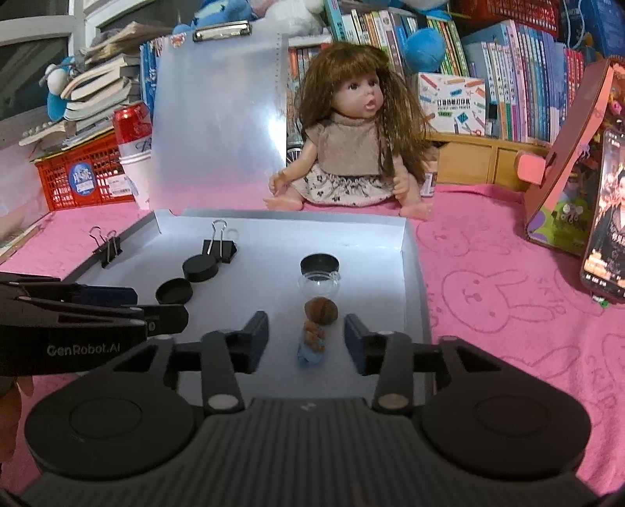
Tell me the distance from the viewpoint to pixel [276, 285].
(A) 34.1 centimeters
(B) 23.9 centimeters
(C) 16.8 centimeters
(B) 23.9 centimeters
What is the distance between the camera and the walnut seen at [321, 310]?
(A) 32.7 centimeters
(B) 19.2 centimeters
(B) 19.2 centimeters
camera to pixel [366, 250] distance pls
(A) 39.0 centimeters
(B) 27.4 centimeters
(B) 27.4 centimeters
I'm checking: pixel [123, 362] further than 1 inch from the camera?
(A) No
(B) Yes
(B) Yes
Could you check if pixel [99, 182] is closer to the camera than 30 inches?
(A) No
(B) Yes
(B) Yes
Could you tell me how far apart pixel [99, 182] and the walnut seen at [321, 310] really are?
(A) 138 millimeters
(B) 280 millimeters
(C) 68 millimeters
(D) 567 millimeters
(D) 567 millimeters
